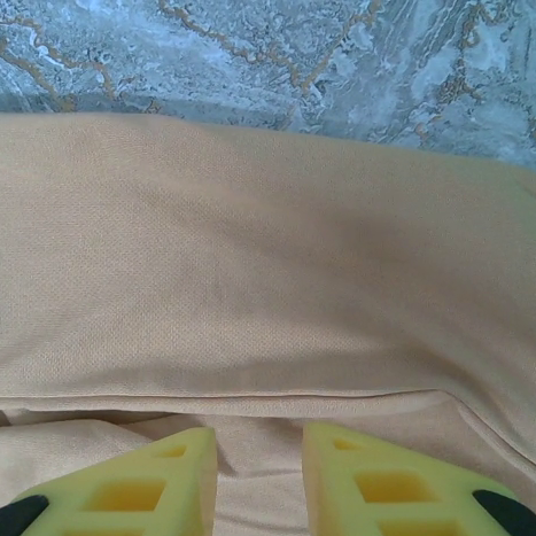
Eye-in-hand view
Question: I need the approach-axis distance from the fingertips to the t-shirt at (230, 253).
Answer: 2.4 inches

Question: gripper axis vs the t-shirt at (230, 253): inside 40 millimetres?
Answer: yes

